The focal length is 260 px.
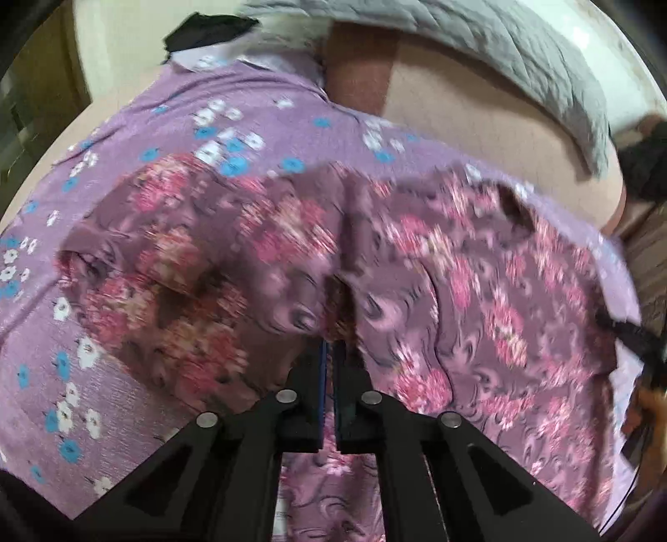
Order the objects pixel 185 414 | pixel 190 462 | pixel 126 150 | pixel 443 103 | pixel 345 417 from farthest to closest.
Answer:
pixel 443 103 > pixel 126 150 > pixel 185 414 > pixel 345 417 > pixel 190 462

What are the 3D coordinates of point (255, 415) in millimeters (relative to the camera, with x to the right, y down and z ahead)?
(-22, 40, 67)

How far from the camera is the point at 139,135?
207 millimetres

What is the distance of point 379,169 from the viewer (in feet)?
0.810

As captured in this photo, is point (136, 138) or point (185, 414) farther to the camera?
point (136, 138)

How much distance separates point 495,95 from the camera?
245 millimetres

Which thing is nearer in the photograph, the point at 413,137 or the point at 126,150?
the point at 126,150

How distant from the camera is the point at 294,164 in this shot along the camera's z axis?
22.7 cm

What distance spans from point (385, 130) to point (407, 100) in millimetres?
68

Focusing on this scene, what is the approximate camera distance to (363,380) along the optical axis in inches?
3.44

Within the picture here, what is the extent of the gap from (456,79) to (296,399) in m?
0.413

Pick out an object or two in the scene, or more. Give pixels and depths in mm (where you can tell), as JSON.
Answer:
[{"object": "dark cloth", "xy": [204, 28]}, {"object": "tan bolster", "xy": [479, 120], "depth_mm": 284}, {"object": "grey quilted pillow", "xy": [522, 49]}, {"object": "purple floral bedsheet", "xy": [234, 126], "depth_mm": 232}]

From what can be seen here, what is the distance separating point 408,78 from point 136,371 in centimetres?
43.6

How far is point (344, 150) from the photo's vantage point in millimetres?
253

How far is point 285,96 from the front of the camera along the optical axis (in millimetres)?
281

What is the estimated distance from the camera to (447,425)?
61mm

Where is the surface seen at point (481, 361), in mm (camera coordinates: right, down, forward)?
(88, 47, 124)

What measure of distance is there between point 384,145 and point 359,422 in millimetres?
297
